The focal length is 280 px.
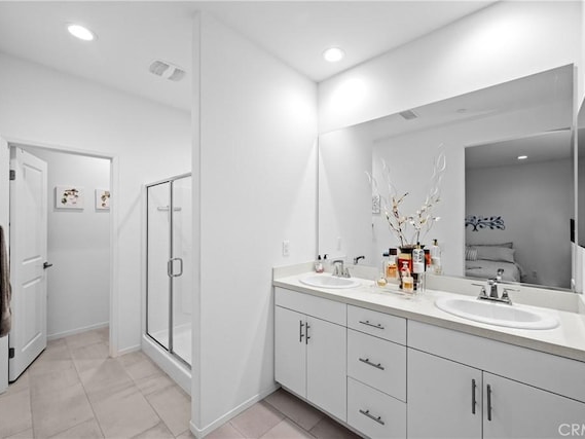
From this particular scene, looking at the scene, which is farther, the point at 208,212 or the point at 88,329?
the point at 88,329

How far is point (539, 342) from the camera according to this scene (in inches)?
42.1

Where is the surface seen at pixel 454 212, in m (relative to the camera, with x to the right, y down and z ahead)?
(1.08, -0.05, 1.84)

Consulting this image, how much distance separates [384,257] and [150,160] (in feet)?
8.75

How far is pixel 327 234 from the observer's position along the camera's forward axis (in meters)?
2.57

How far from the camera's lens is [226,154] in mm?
1964

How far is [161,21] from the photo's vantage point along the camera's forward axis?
1946 mm

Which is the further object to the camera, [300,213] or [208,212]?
[300,213]

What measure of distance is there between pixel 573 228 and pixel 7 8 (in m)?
3.56

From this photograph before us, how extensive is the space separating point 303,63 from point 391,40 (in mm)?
705

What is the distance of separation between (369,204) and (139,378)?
2457mm

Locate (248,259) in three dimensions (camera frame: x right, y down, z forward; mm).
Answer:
(-318, 292, 2097)

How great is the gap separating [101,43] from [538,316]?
3305mm

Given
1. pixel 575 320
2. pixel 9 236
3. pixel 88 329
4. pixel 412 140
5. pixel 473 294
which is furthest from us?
pixel 88 329

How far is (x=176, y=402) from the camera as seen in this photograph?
7.14 feet

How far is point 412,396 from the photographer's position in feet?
4.75

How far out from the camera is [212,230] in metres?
1.89

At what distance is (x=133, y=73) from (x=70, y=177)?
5.77 ft

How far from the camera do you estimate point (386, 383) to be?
5.13ft

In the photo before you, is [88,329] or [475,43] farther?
[88,329]

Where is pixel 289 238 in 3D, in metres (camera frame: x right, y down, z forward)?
(-0.02, 0.16, 2.40)

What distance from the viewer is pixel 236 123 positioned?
2.03 metres

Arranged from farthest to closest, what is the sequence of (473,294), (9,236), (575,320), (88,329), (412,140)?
(88,329), (9,236), (412,140), (473,294), (575,320)
